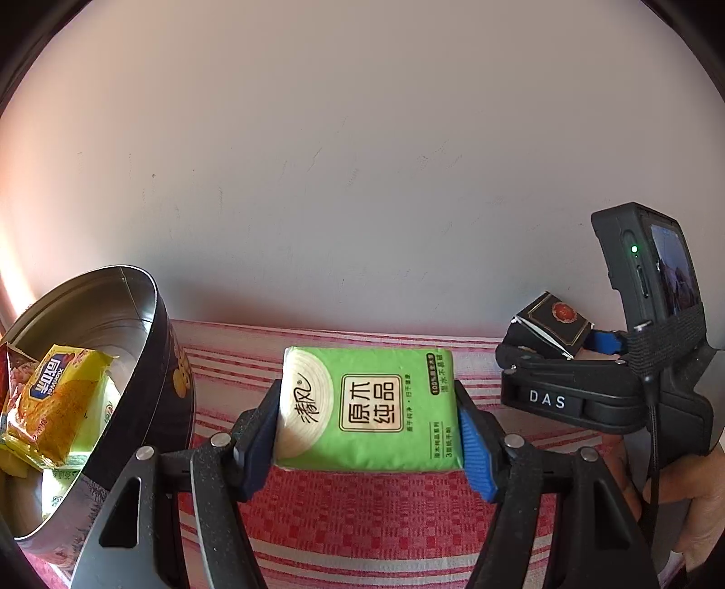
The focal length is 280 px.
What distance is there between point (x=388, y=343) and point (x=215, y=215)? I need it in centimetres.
About 14.6 centimeters.

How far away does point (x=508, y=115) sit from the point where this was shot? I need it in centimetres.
Roughly 11.1 centimeters.

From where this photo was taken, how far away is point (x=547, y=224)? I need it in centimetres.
That's 14.8 centimeters.

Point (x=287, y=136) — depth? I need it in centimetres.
Approximately 12.6 centimeters.

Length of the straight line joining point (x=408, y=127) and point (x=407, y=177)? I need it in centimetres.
I get 2.8 centimeters.

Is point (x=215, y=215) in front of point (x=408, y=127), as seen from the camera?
no

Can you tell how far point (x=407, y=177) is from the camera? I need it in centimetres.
It's 14.0 centimeters away.

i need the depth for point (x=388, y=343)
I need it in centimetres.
Roughly 19.5 centimeters from the viewpoint.

